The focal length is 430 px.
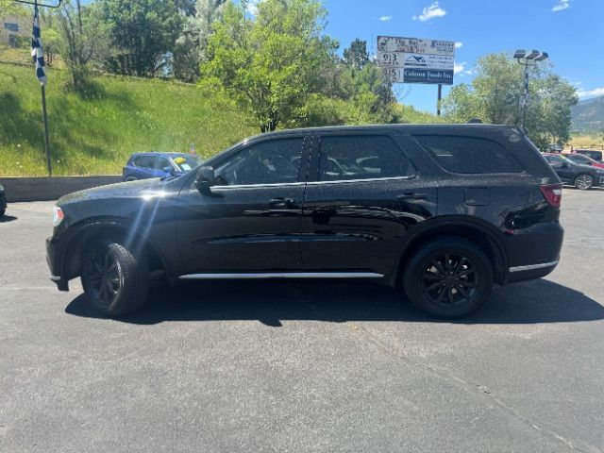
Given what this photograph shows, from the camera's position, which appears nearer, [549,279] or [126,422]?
[126,422]

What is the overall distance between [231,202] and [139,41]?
46.7 meters

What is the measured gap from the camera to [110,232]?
4.23 metres

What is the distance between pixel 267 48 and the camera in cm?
1978

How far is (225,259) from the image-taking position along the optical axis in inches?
162

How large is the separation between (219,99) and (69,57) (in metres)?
11.6

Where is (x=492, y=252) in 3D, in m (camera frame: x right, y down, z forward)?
(1.80, 0.25, 4.08)

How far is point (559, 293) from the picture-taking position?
4945mm

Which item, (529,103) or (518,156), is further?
(529,103)

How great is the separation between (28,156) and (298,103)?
39.7ft

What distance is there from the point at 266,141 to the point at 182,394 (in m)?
2.36

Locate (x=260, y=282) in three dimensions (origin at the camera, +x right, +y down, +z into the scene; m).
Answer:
(-0.40, 0.55, 4.20)

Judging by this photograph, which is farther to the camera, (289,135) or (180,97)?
(180,97)

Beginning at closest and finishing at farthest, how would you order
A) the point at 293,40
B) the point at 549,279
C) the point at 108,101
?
the point at 549,279
the point at 293,40
the point at 108,101

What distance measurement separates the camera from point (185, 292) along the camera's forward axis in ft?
16.5

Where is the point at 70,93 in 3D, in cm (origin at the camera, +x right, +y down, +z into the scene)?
(-1364, -781, 2542)

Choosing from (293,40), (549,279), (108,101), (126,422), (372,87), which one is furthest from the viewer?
(372,87)

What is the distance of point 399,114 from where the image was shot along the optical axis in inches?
1523

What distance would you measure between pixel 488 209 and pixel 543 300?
1524mm

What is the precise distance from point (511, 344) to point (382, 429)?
1687 mm

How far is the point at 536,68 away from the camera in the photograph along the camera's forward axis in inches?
1334

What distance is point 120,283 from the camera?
162 inches

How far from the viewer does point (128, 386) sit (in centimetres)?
298
